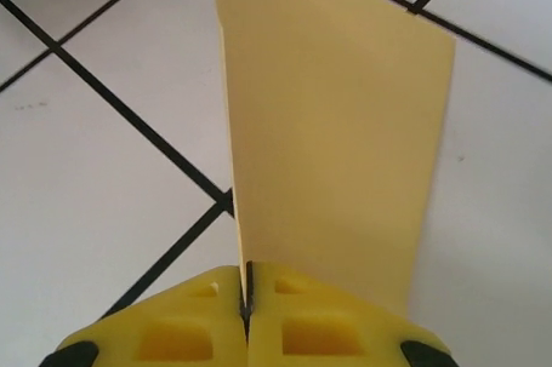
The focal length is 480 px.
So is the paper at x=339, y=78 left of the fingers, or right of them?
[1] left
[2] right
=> 2
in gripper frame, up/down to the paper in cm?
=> up 1.3 cm
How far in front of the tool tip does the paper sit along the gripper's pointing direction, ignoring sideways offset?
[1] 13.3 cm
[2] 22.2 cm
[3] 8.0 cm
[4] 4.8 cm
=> 3
